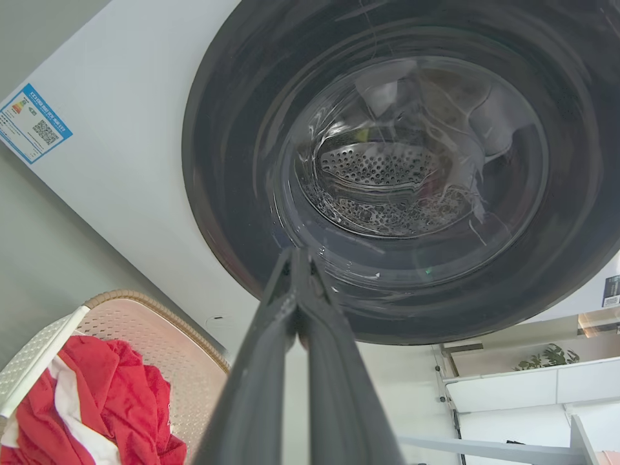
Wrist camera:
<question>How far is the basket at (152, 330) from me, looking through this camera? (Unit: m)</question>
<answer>0.439 m</answer>
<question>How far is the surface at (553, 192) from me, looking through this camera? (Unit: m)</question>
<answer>0.328 m</answer>
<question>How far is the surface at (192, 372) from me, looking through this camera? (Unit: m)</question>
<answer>0.483 m</answer>
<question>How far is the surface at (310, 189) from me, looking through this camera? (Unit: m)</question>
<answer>0.412 m</answer>
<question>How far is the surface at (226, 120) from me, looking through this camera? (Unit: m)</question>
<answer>0.307 m</answer>
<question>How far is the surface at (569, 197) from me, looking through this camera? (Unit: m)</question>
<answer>0.322 m</answer>
